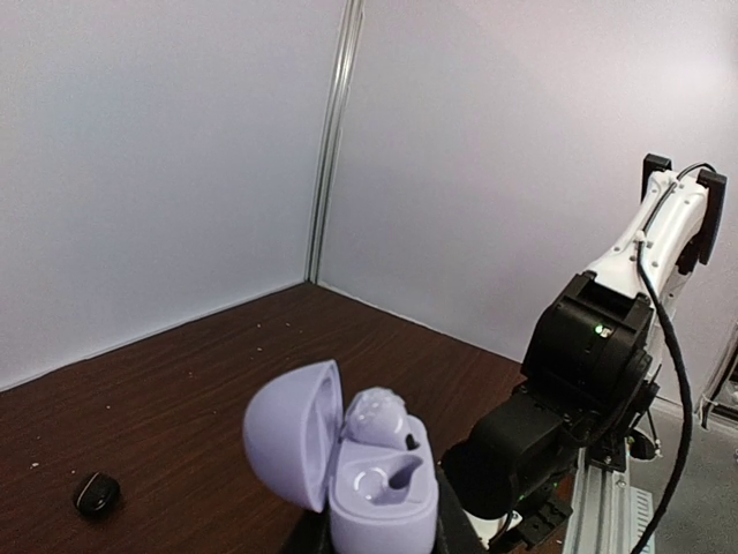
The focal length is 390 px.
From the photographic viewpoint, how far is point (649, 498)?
40.6 centimetres

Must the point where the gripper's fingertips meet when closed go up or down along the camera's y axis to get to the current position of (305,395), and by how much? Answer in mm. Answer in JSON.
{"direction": "up", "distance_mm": 34}

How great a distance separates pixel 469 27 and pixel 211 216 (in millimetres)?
678

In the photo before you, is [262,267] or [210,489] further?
[262,267]

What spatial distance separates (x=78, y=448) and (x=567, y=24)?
3.528 ft

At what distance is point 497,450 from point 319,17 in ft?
3.035

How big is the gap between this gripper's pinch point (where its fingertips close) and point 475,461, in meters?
0.145

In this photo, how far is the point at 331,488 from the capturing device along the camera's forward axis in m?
0.064

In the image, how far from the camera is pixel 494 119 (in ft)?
2.400

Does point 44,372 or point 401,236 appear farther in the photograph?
point 401,236

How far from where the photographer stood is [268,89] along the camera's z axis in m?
0.706

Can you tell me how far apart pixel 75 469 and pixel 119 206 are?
1.309 ft

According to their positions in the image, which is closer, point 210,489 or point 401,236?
point 210,489

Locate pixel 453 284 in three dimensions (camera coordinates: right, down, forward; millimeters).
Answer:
(166, -11, 856)

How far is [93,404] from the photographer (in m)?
0.417

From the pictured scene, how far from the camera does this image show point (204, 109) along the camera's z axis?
59.7 cm

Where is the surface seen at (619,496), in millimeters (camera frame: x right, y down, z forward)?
(332, 286, 413)

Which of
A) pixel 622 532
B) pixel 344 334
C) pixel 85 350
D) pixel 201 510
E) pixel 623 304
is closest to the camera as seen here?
pixel 623 304

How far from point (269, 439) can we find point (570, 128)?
2.612 feet

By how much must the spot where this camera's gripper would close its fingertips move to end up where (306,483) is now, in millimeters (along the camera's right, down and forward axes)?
(-13, -21, -35)

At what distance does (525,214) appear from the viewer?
29.38 inches

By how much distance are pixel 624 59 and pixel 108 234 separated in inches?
38.80

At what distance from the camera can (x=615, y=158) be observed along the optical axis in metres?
0.630

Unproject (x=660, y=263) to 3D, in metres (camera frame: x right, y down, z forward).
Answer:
(0.210, -0.019, 0.238)

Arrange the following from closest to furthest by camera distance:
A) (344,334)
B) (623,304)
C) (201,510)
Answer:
(623,304) < (201,510) < (344,334)

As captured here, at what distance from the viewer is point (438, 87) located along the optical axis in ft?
2.527

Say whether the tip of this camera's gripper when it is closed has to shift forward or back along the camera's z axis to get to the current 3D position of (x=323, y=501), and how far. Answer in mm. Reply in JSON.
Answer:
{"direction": "back", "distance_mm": 29}
